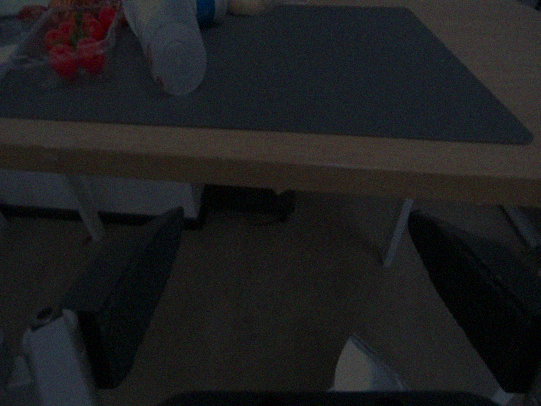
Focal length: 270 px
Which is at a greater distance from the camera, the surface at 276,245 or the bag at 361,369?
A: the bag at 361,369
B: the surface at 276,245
B
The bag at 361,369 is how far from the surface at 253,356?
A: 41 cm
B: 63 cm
A
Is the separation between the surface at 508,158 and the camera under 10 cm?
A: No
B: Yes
A
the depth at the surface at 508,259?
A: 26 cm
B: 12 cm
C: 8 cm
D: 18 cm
C
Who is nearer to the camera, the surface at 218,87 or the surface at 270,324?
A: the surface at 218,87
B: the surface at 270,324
A
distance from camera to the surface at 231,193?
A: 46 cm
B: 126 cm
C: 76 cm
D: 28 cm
B
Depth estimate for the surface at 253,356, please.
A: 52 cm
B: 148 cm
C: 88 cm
C
